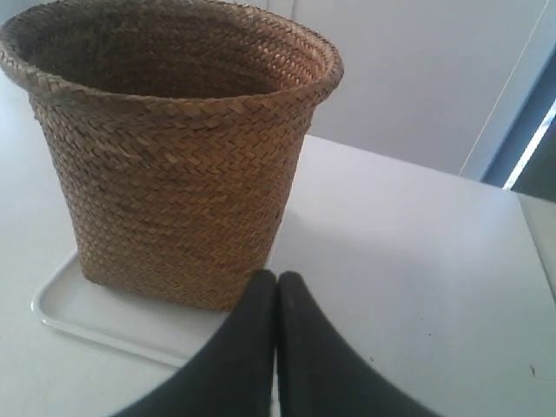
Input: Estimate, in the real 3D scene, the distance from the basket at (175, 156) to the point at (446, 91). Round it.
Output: 70 cm
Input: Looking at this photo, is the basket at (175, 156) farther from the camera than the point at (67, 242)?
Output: No
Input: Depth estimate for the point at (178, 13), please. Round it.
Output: 45 cm
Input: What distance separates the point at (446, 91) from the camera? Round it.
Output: 84 cm
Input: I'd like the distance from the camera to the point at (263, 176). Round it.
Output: 33 cm
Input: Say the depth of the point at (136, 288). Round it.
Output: 40 cm
